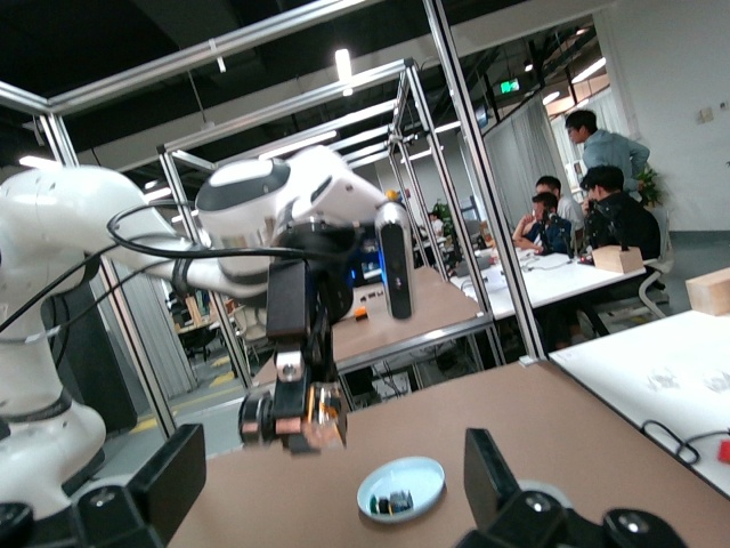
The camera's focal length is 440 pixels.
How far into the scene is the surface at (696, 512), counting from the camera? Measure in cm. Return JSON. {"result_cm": 63.3}
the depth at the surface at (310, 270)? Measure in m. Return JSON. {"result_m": 0.389}
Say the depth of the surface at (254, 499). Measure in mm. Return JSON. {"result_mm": 1046}
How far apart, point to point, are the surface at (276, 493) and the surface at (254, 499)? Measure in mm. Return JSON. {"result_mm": 56}
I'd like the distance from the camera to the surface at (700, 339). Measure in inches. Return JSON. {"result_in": 44.5}
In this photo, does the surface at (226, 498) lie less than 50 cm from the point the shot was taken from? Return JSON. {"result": false}
